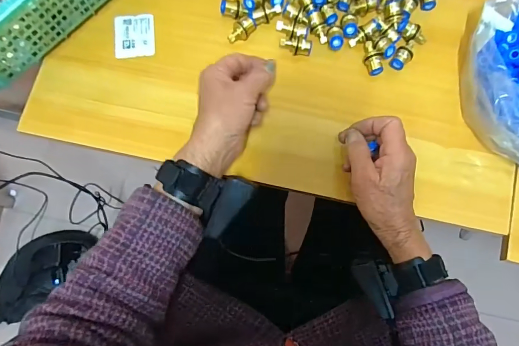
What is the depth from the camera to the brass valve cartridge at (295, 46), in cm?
43.2
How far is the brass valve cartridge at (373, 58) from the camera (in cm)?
43.1
